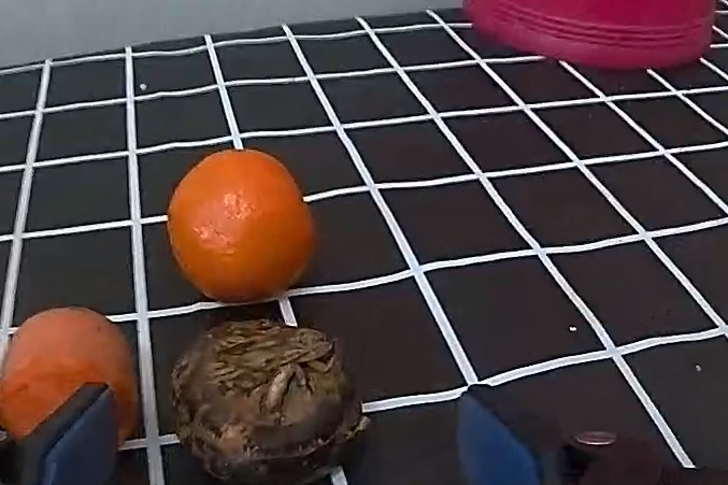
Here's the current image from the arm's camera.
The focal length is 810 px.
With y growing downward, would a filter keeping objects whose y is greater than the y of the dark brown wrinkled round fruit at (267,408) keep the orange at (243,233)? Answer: No.
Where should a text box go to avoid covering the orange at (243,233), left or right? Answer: Right.
